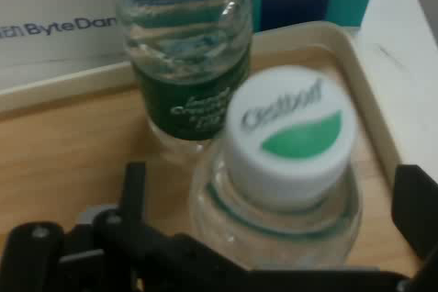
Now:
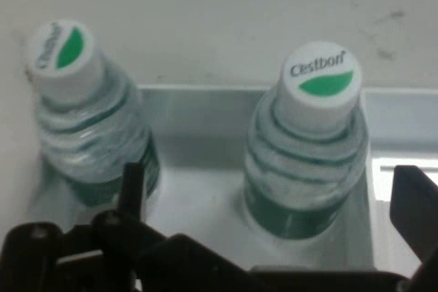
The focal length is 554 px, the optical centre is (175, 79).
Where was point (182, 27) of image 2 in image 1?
out of view
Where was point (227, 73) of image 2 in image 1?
out of view
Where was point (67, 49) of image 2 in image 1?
out of view
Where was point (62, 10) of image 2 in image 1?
out of view
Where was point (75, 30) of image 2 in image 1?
out of view
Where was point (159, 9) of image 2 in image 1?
out of view
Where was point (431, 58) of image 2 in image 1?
out of view
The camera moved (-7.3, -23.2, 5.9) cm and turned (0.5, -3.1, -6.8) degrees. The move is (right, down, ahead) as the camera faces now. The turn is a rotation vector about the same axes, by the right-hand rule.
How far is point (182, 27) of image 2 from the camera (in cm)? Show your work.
Match in image 1: out of view, so can't triangulate
Estimated depth: about 46.9 cm
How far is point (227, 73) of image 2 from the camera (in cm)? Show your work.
Match in image 1: out of view, so can't triangulate
Estimated depth: about 44.3 cm
